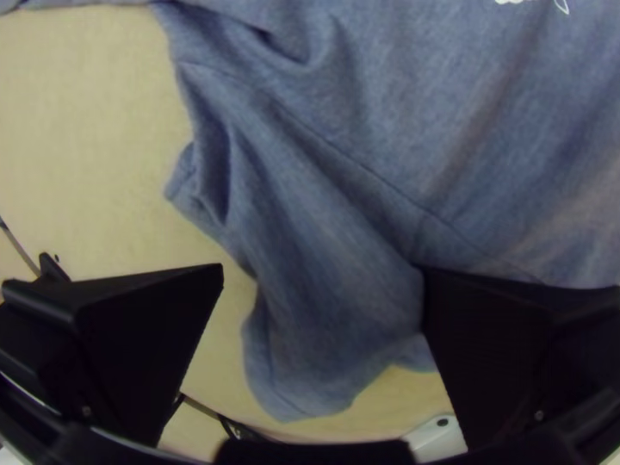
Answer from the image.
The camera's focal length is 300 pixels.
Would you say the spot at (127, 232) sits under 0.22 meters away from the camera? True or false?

True.

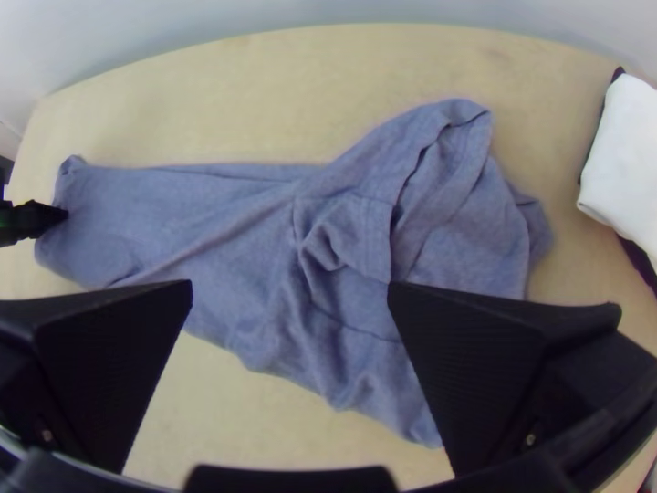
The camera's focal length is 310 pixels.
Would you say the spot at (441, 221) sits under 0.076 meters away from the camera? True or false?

False.

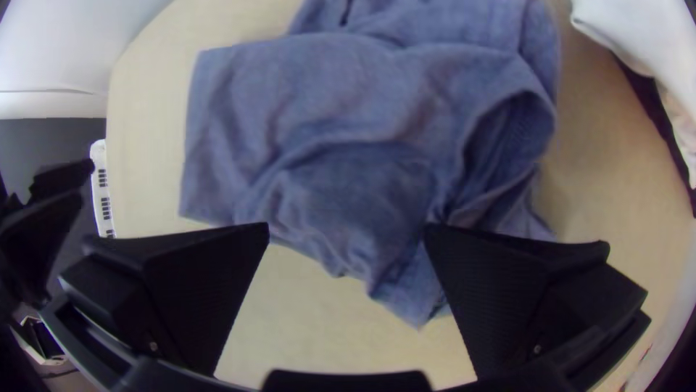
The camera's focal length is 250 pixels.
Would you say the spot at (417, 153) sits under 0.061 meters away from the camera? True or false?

False.

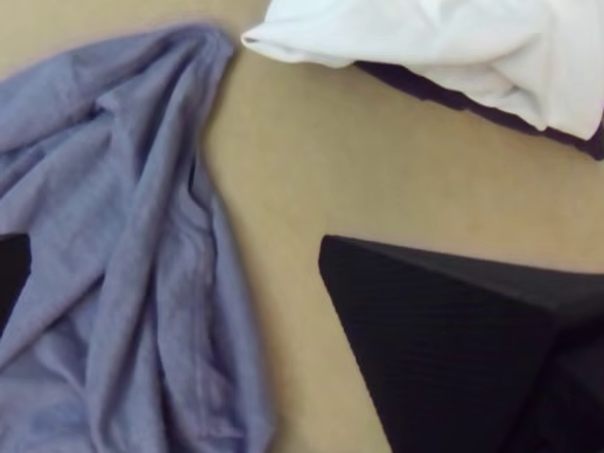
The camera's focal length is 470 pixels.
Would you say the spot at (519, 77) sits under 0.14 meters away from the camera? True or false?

False.

